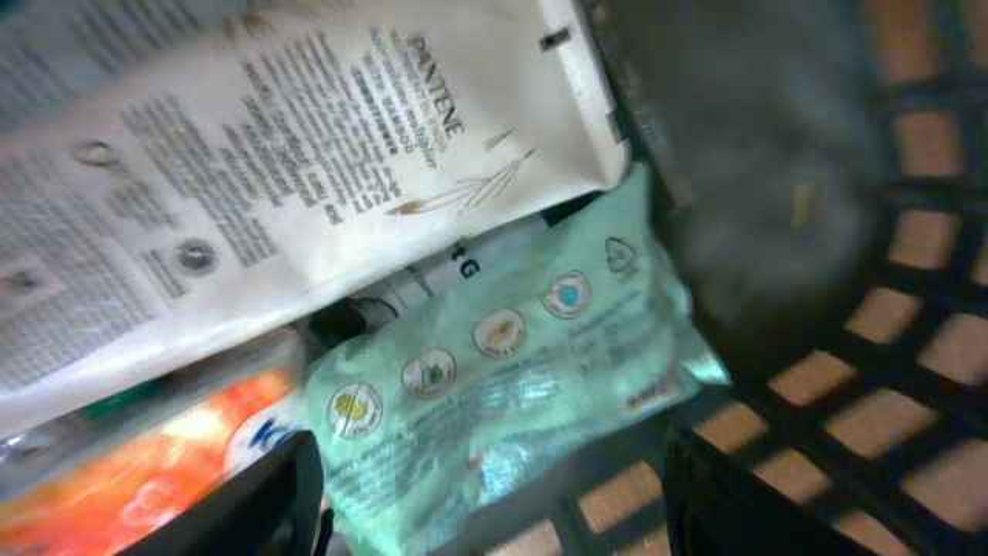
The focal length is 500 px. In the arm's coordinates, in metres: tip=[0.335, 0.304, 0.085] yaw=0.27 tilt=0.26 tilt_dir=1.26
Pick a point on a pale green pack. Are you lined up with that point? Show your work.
Pale green pack: at (547, 354)
Spot straight below the gripper: (475, 393)
Error right in the image: about 0.018 m
Error up in the image: about 0.009 m
Image right, in the arm's axes = (cos(yaw), sin(yaw)) = (cos(0.27), sin(0.27)) = (0.964, 0.267)
Image up, in the arm's axes = (-sin(yaw), cos(yaw)) = (-0.267, 0.964)
Move = error right * image right + error up * image up = 0.018 * (0.964, 0.267) + 0.009 * (-0.267, 0.964) = (0.015, 0.013) m
Goal = tip + move = (0.335, 0.304) + (0.015, 0.013) = (0.350, 0.317) m
Distance to move = sqrt(0.015^2 + 0.013^2) = 0.01985 m
Lined up (within 0.02 m)? 0.01985 < 0.02, so yes
